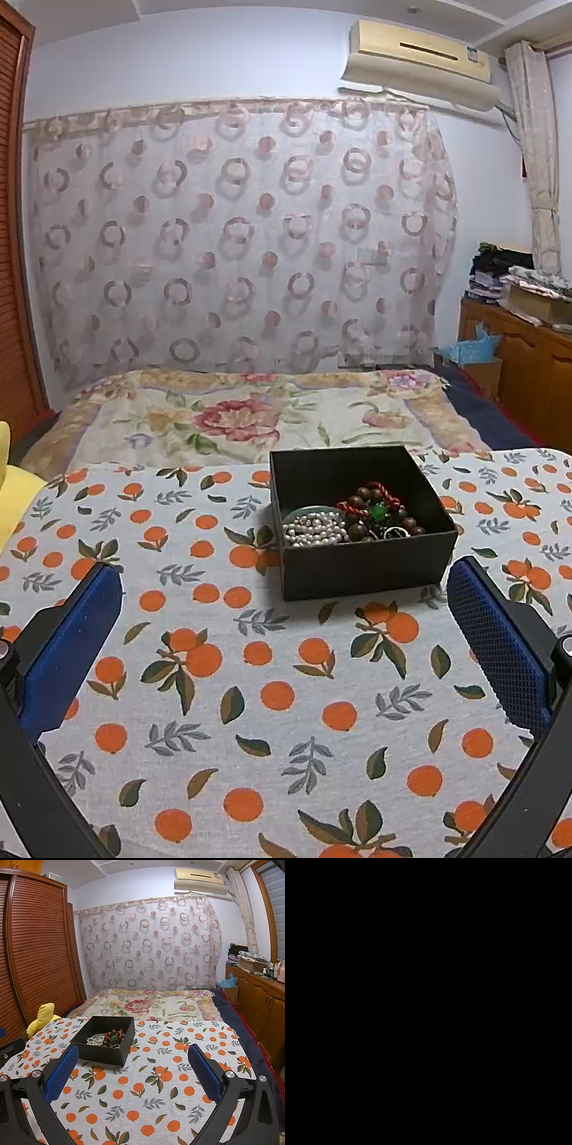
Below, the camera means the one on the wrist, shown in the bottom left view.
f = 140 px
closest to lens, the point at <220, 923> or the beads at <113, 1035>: beads at <113, 1035>
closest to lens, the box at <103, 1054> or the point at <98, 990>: box at <103, 1054>
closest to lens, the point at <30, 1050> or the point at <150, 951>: point at <30, 1050>
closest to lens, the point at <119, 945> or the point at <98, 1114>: point at <98, 1114>
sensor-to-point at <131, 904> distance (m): 1.74
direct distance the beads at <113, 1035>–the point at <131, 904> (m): 2.18
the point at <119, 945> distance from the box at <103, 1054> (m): 2.07
